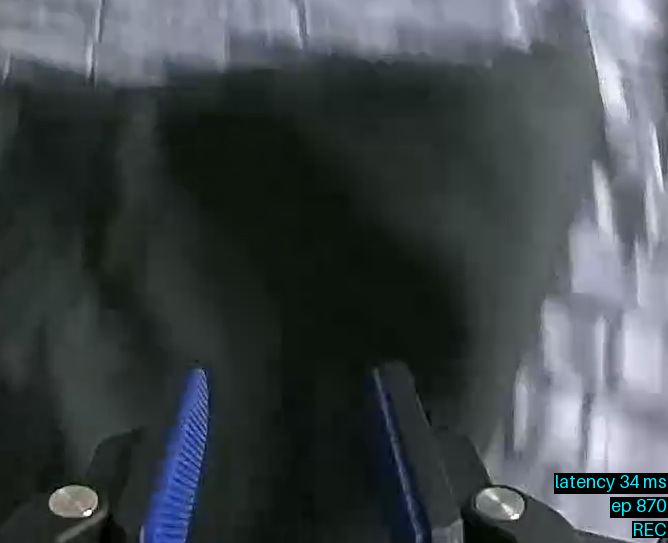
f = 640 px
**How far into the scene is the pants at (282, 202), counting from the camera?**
The distance from the camera to the pants at (282, 202) is 190 mm.

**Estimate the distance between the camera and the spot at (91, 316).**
From where the picture was taken, the spot at (91, 316) is about 207 mm away.

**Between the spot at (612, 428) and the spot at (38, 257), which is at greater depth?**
Out of the spot at (612, 428) and the spot at (38, 257), the one further from the camera is the spot at (38, 257).

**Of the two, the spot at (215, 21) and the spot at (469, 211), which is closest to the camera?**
Of the spot at (215, 21) and the spot at (469, 211), nearest the camera position is the spot at (469, 211).

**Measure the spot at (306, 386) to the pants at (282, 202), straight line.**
In the real scene, the spot at (306, 386) and the pants at (282, 202) are separated by 55 mm, point to point.

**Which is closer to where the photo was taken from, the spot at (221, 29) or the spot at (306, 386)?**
Of the two, the spot at (221, 29) and the spot at (306, 386), the one nearest the camera is the spot at (306, 386).

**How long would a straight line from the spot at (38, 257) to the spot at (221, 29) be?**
Between the spot at (38, 257) and the spot at (221, 29), the distance is 139 mm.

